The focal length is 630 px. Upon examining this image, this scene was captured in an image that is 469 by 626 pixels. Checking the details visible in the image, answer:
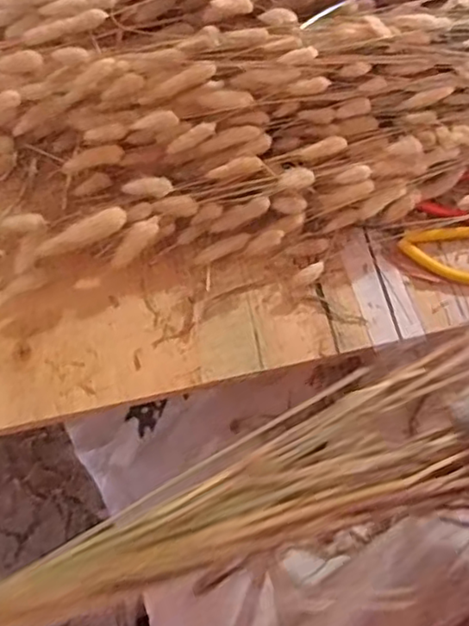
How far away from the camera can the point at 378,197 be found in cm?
45.8

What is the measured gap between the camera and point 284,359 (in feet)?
1.500

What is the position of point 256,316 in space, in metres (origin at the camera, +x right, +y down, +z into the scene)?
(0.018, 0.000, 0.472)

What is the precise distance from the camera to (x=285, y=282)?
1.571 feet

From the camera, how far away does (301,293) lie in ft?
1.554

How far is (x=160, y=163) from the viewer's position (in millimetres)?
491

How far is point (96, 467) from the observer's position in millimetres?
769

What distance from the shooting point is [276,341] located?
1.516 ft

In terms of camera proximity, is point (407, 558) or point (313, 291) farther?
point (313, 291)

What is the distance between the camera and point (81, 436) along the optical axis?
0.809 m

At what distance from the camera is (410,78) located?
0.447 metres

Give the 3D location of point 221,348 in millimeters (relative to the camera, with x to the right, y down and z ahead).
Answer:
(-8, 22, 464)

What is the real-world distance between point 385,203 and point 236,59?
15.5 centimetres

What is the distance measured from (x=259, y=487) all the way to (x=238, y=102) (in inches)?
10.72

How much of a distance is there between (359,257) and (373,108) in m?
0.117

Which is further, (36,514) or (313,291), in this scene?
(36,514)

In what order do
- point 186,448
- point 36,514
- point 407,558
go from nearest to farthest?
point 407,558, point 186,448, point 36,514

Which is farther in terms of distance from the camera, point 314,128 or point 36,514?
point 36,514

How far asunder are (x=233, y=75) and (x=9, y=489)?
2.695 feet

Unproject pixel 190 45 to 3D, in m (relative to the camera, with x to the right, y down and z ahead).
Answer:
(-0.033, -0.200, 0.446)

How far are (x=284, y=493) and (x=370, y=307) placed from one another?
0.570 feet

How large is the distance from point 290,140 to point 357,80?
6.9 cm

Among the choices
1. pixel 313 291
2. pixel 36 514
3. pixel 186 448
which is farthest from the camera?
pixel 36 514
